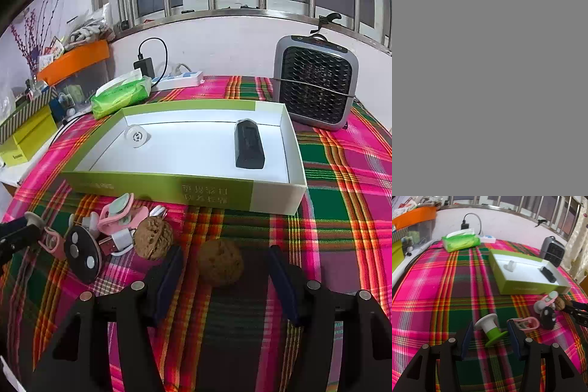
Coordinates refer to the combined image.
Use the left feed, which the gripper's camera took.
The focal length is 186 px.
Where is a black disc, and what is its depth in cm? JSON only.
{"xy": [82, 250], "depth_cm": 10.8}
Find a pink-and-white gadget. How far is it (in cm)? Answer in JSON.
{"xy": [116, 214], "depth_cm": 11.9}
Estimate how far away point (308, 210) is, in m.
0.15
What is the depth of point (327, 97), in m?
0.19
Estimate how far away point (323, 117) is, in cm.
20.9
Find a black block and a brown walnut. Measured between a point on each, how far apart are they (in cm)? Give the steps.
Black block: pixel (248, 144), depth ≈ 16.8 cm
Brown walnut: pixel (220, 262), depth ≈ 10.2 cm
Offset in the image plane ≈ 9.2 cm
Depth offset = 16.8 - 10.2 = 6.6 cm
Total distance = sqrt(offset in the image plane^2 + depth offset^2) = sqrt(9.2^2 + 6.6^2) = 11.3 cm
